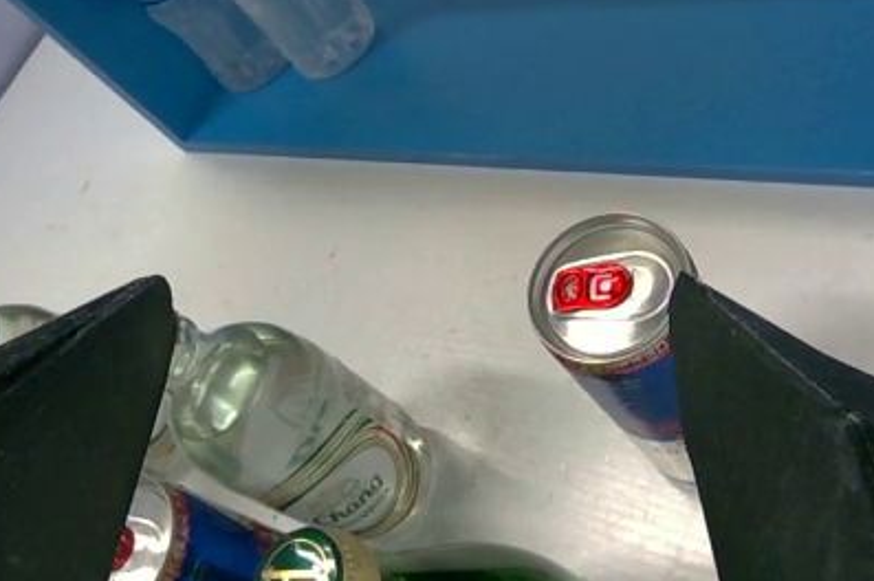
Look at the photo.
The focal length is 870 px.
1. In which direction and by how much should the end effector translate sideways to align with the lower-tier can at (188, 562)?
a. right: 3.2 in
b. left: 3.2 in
b.
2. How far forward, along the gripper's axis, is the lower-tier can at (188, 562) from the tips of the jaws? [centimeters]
0.9 cm
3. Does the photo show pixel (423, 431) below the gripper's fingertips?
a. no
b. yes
b.
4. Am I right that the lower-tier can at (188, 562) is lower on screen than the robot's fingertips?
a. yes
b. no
a.
